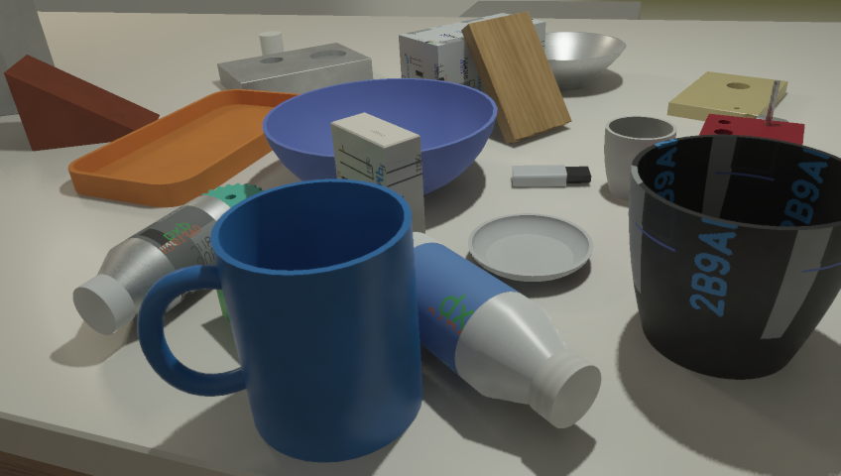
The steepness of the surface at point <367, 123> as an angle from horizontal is 0 deg.
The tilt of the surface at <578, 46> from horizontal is 50 deg.
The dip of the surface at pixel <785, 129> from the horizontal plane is 0 deg.
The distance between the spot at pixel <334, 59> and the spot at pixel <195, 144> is 8.9 in.
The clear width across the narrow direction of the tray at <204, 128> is 4.5 in.
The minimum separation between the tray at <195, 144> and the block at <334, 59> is 0.2 in.
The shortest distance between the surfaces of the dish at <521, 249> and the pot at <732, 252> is 1.4 in.
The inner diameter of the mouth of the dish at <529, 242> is 2.8 in.
